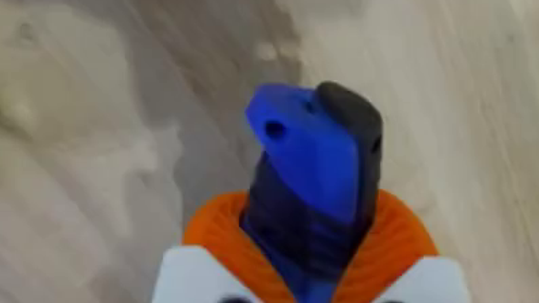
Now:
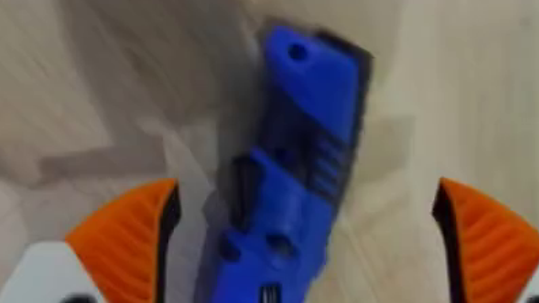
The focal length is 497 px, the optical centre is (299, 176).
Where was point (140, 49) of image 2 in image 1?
[197, 75]
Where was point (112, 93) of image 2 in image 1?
[177, 110]
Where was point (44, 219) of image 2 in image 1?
[128, 214]
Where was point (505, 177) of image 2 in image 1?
[524, 183]
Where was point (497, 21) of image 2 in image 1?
[485, 40]
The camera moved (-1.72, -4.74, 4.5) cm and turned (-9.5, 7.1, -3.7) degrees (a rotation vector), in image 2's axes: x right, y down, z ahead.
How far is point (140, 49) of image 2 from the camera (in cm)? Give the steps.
Same point in image 1: (197, 75)
Lens distortion: small
Corrected for the turn = (197, 75) rotated by (9.5, -7.1, 3.7) degrees = (134, -29)
Parallax in y = -29 - 49 = -78 px
Pixels from centre = -29 - 176 = -205 px
Depth = (focal length · move down - pixels from centre · move ahead) / parallax = (497 · (-4.74) - (-205) · 4.5) / (-78) = (-2355.78 - (-922.5)) / (-78) = -1433.28 / (-78) = 18.4 cm
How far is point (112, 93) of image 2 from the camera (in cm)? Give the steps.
Same point in image 1: (177, 110)
Lens distortion: small
Corrected for the turn = (177, 110) rotated by (9.5, -7.1, 3.7) degrees = (111, 8)
Parallax in y = 8 - 93 = -85 px
Pixels from centre = 8 - 176 = -168 px
Depth = (focal length · move down - pixels from centre · move ahead) / parallax = (497 · (-4.74) - (-168) · 4.5) / (-85) = (-2355.78 - (-756)) / (-85) = -1599.78 / (-85) = 18.8 cm
